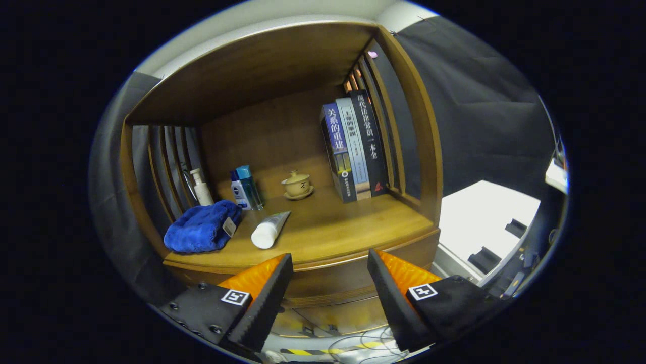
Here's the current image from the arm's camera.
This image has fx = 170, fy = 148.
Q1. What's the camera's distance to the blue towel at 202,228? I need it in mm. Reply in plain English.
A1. Relative to the camera, the blue towel at 202,228 sits at a depth of 251 millimeters.

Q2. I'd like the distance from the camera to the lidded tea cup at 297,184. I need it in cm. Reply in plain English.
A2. In this image, the depth of the lidded tea cup at 297,184 is roughly 46.4 centimeters.

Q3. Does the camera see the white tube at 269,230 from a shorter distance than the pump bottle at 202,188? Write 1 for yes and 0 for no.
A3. 1

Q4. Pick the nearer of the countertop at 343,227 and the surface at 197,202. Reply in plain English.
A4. Weighing the countertop at 343,227 against the surface at 197,202 for camera distance, the nearer is the countertop at 343,227.

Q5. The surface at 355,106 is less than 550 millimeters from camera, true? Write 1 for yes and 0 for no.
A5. 1

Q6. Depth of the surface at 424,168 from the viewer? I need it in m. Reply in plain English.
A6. The camera is separated from the surface at 424,168 by 0.204 meters.

